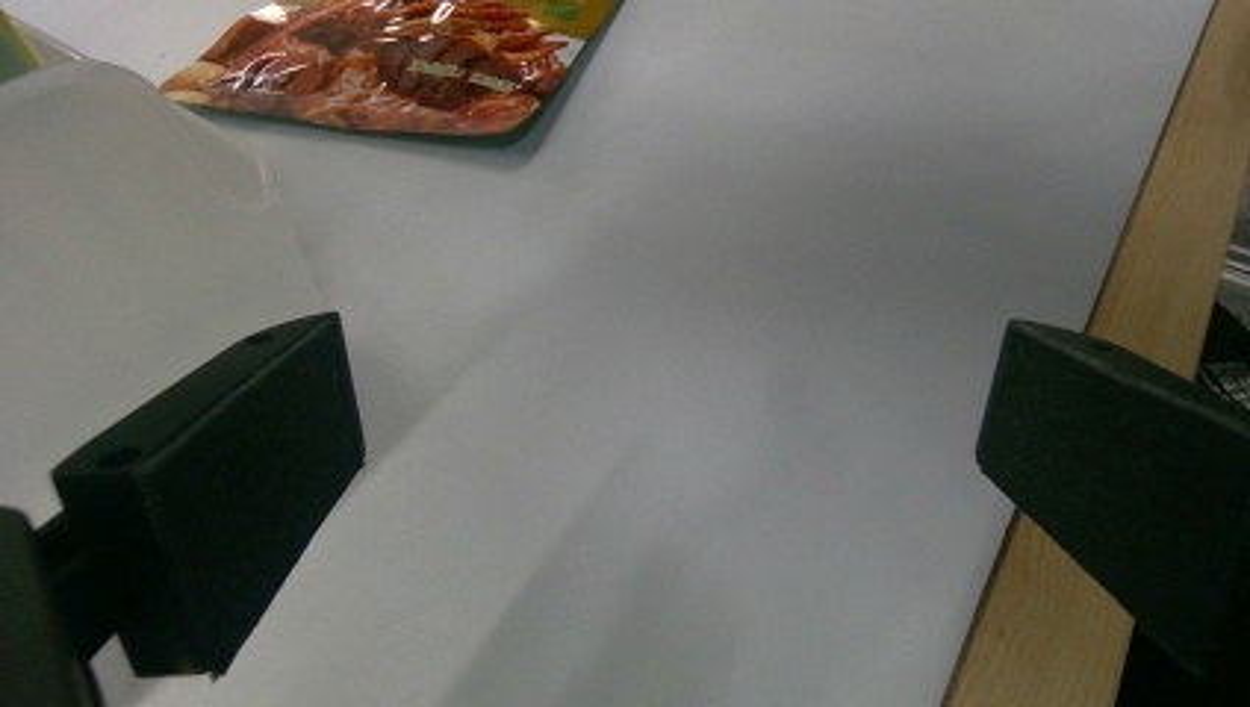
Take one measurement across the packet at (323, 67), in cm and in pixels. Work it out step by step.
Real size ~ 16.2 cm
Edges: (187, 67), (567, 67)
Size in the image = 567 - 187 = 380 px
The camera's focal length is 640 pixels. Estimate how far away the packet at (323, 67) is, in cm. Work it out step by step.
Depth = focal length * real size / size in the image = 640 * 16.2 / 380 = 27.3 cm
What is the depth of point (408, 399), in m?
0.169
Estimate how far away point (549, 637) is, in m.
0.131
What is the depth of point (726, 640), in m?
0.130
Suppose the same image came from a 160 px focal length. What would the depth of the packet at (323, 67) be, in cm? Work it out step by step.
Depth = focal length * real size / size in the image = 160 * 16.2 / 380 = 6.8 cm
